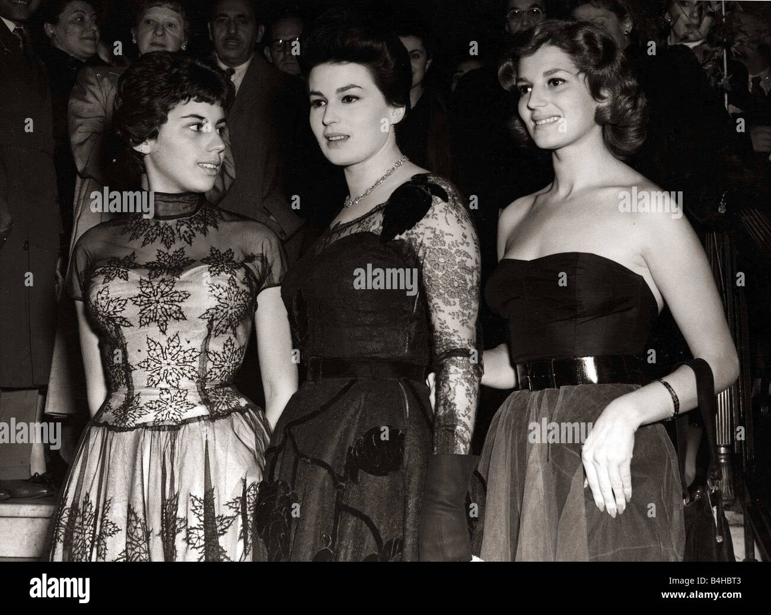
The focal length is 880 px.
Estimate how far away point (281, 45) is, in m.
2.83
